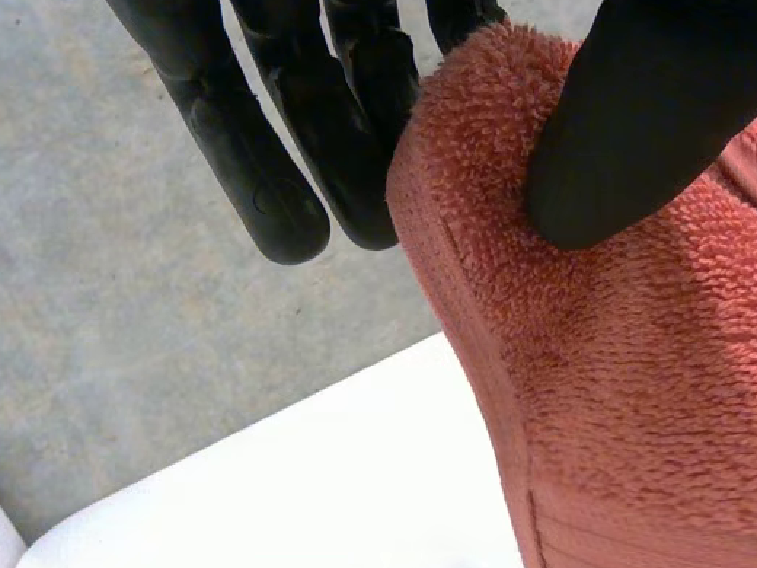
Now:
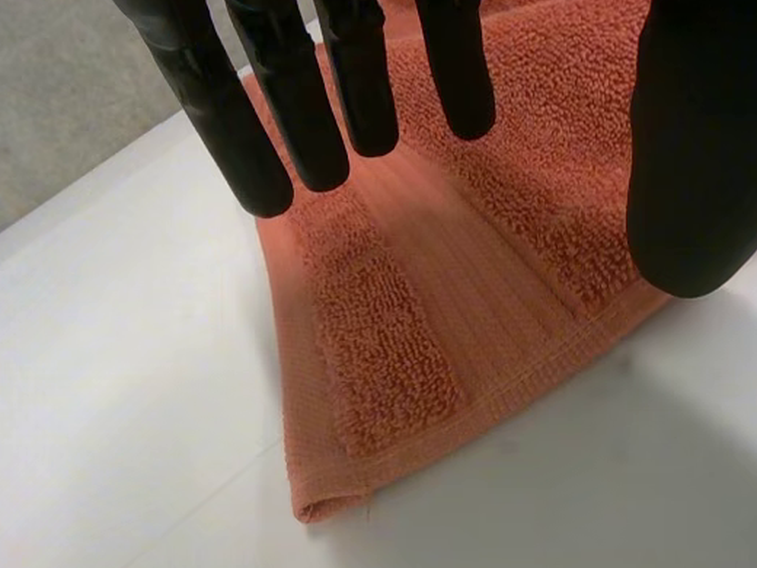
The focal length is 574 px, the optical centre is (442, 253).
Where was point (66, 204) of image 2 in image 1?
[141, 512]
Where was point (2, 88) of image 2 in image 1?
[128, 389]
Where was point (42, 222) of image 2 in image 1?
[117, 526]
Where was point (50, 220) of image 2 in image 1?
[123, 531]
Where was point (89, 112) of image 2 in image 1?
[189, 414]
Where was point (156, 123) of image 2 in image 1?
[241, 428]
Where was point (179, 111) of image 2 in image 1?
[263, 420]
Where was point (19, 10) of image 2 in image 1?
[162, 332]
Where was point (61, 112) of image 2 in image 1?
[167, 412]
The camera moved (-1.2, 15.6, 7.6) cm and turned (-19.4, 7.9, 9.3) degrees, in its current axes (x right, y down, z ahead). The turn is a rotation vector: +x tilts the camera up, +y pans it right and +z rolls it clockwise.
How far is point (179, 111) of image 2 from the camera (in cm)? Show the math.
Same point in image 1: (263, 420)
Lens distortion: small
Corrected for the turn = (263, 420) rotated by (19.4, -7.9, -9.3) degrees = (197, 258)
Parallax in y = 258 - 111 = 147 px
Pixels from centre = 258 - 253 = 5 px
Depth = (focal length * move down - pixels from centre * move ahead) / parallax = (574 * 15.6 - 5 * 7.6) / 147 = (8954.4 - 38) / 147 = 8916.4 / 147 = 60.7 cm
